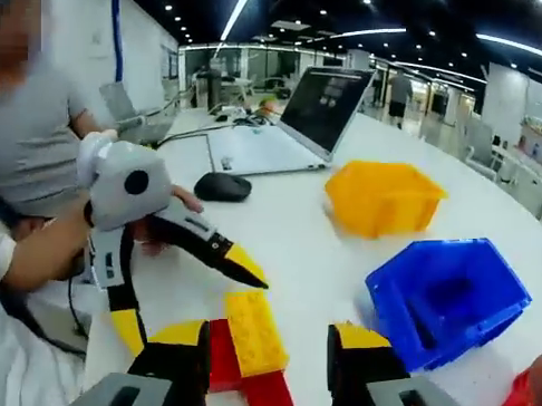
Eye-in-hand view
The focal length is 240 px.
Longest side of the rounded black mouse — how long in centimetres? Round it.
9
Taking depth into account, what's the distance between the rounded black mouse near column 223, row 186 and the open laptop near column 291, row 123 in centimetres? Round it.
40
Give me the depth of the rounded black mouse. In centimetres, please. Round it.
37
If I'm looking through this camera, how far away is the open laptop in centimetres? Round it.
67
